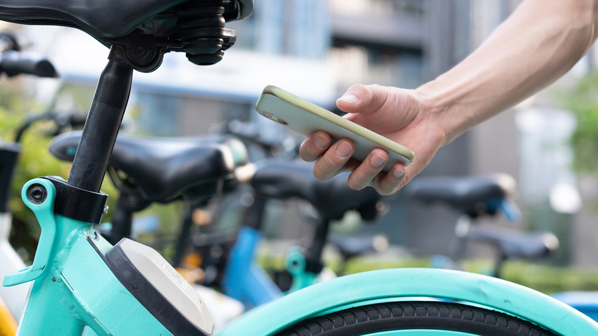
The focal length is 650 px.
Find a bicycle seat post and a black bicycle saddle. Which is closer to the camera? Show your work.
Bicycle seat post: at (102, 125), depth ≈ 56.7 cm
Black bicycle saddle: at (166, 161), depth ≈ 80.7 cm
Depths: 56.7 < 80.7
Answer: bicycle seat post
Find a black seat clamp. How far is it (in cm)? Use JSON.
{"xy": [78, 202], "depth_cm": 56.0}
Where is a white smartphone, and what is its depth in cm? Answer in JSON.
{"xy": [327, 123], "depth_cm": 56.7}
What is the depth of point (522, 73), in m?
0.710
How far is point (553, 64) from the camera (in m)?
0.720
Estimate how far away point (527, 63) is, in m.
0.710
